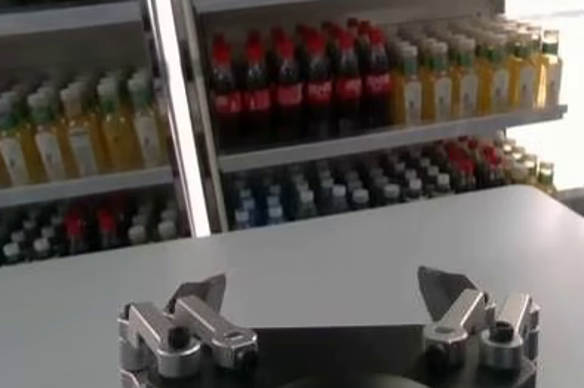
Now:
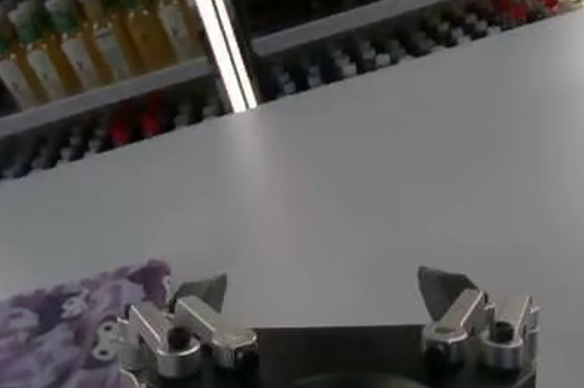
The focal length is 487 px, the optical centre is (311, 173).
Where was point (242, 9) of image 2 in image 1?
[213, 129]
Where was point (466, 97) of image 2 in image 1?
[388, 259]
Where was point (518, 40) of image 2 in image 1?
[444, 209]
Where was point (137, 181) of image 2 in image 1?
[70, 299]
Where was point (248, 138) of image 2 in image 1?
[185, 270]
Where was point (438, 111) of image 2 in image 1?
[361, 271]
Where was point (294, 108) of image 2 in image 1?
[235, 245]
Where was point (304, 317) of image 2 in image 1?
out of view
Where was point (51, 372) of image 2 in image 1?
out of view
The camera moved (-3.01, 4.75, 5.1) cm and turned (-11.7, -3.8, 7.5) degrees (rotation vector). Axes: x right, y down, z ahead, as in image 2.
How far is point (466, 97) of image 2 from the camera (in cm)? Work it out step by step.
In image 1: (388, 259)
Lens distortion: small
With the camera's turn undone = (388, 259) rotated by (11.7, 3.8, -7.5) degrees = (424, 147)
Parallax in y = 147 − 97 = 50 px
Pixels from centre = 147 − 173 = -26 px
Depth = (focal length × move down − pixels from centre × move ahead) ÷ parallax = (487 × 4.75 − (-26) × 5.1) ÷ 50 = (2313.25 − (-132.6)) ÷ 50 = 2445.85 ÷ 50 = 48.9 cm
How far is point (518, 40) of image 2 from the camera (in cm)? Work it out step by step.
In image 1: (444, 209)
Lens distortion: small
With the camera's turn undone = (444, 209) rotated by (11.7, 3.8, -7.5) degrees = (478, 89)
Parallax in y = 89 − 40 = 49 px
Pixels from centre = 89 − 173 = -84 px
Depth = (focal length × move down − pixels from centre × move ahead) ÷ parallax = (487 × 4.75 − (-84) × 5.1) ÷ 49 = (2313.25 − (-428.4)) ÷ 49 = 2741.65 ÷ 49 = 56.0 cm
